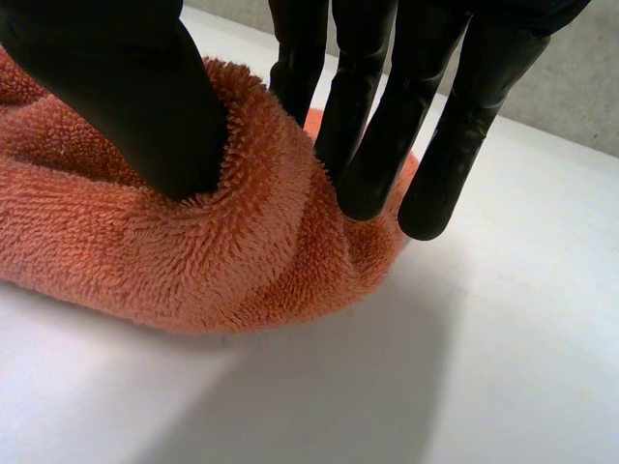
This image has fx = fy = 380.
Depth reading at the surface at column 596, row 129? Answer in centimeters. Format: JSON
Answer:
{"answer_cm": 56.7}
Estimate how far from the lens the surface at column 569, row 125 is. Answer in centimeters. Format: JSON
Answer:
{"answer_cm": 58.2}
What's the z-distance of the surface at column 569, row 120 from the camera? Answer in centimeters. Format: JSON
Answer:
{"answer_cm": 58.0}
What depth does the camera see the surface at column 609, row 359 at? Answer in centimeters. Format: JSON
Answer:
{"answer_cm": 17.1}
What's the camera's distance to the surface at column 563, row 330? Answer in centimeters. Format: JSON
Answer:
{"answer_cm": 18.0}
Can you estimate how far the surface at column 508, row 116 is from the surface at column 569, row 120? Answer in centimeters. Format: JSON
Answer:
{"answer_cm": 8.5}
How far from the camera would you say the surface at column 449, row 284 is? Answer in centimeters. Format: JSON
Answer:
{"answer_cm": 18.8}
Estimate, in the real 3D scene, the distance from the surface at column 609, row 359 to the surface at column 563, row 330. Answer in centimeters. Format: JSON
Answer:
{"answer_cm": 2.0}
